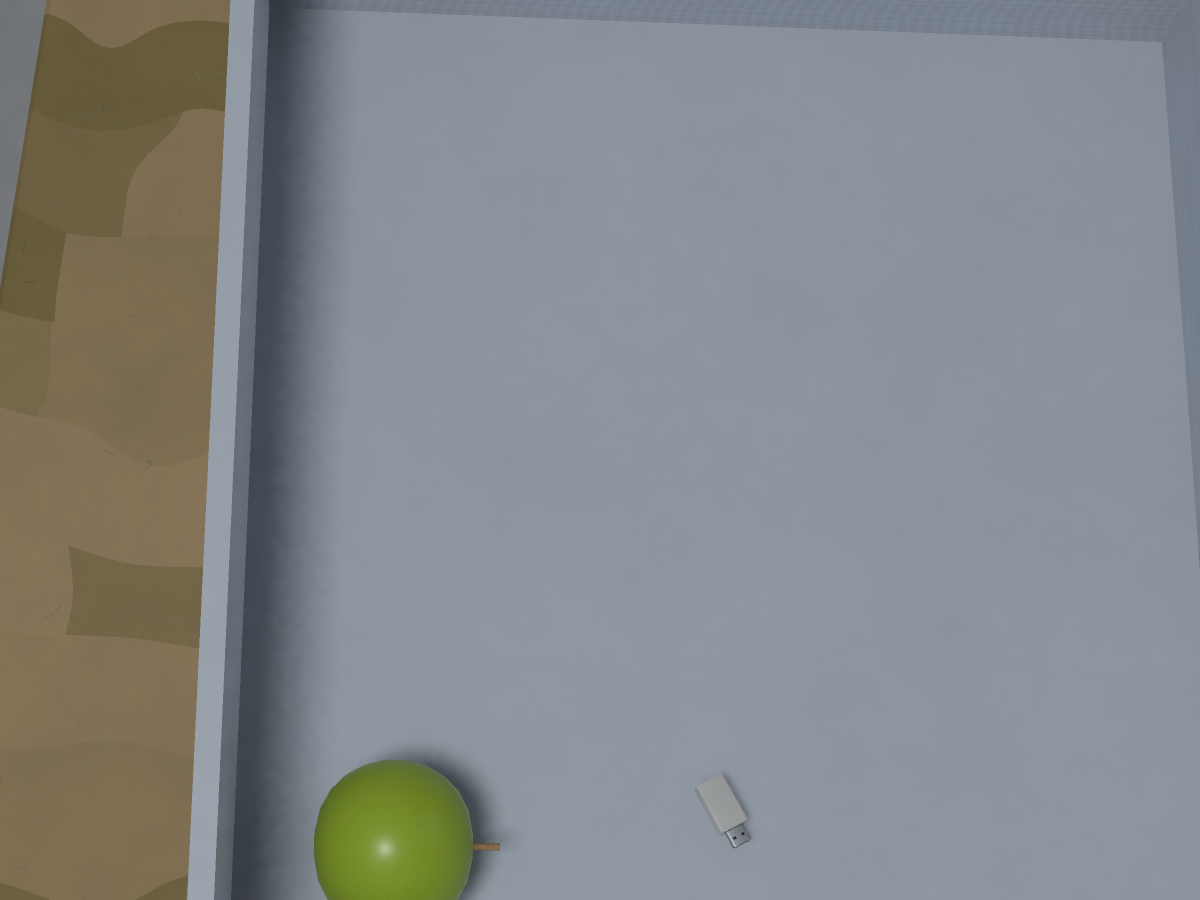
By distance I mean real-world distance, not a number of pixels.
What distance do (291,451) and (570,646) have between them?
0.446 feet

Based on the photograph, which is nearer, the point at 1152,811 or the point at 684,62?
the point at 1152,811

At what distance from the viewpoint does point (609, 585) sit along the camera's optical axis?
44.11 inches

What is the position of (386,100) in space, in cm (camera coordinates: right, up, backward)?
(-8.9, 14.6, -118.1)

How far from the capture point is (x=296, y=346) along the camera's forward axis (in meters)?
1.143

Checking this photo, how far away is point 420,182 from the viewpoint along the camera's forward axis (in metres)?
1.170

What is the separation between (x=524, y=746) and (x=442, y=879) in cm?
8.7

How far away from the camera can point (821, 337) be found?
45.77 inches

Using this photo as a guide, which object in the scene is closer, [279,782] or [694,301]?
[279,782]

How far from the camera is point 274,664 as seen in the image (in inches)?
43.27

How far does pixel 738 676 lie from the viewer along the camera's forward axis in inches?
43.80

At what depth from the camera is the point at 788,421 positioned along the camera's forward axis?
1149mm

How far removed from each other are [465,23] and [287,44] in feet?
0.247

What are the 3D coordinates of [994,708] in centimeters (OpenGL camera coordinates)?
(15.5, -10.2, -111.7)

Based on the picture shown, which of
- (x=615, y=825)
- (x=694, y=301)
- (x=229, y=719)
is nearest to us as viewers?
(x=229, y=719)

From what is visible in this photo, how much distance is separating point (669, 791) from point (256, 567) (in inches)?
7.23

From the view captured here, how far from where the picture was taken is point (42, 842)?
107.2cm

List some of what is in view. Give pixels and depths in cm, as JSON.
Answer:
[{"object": "plug", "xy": [724, 810], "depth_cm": 108.7}]
